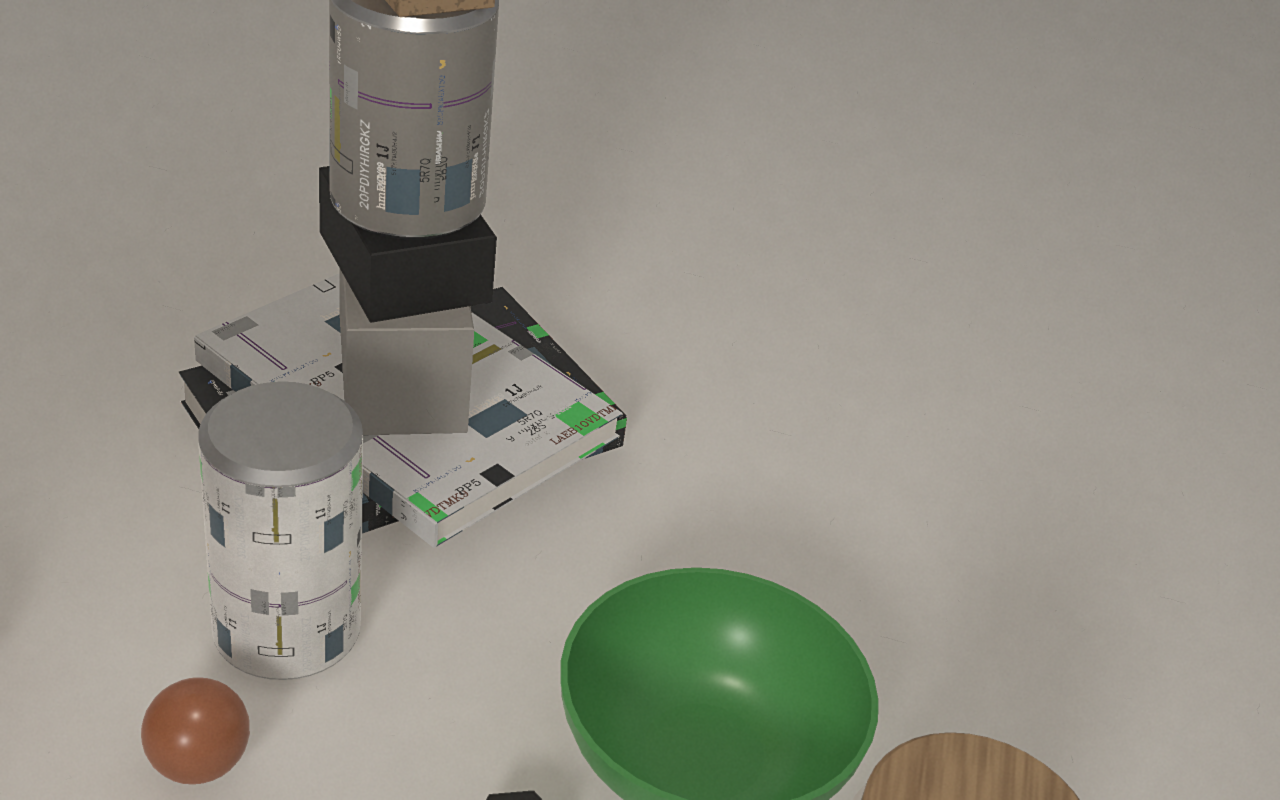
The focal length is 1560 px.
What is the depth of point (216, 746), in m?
0.621
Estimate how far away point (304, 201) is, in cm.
100.3
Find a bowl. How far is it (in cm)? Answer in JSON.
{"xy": [716, 690], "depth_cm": 71.0}
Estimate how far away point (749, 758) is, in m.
0.682
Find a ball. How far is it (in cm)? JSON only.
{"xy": [195, 730], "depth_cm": 61.7}
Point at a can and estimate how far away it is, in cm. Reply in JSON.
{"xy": [410, 117], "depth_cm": 68.1}
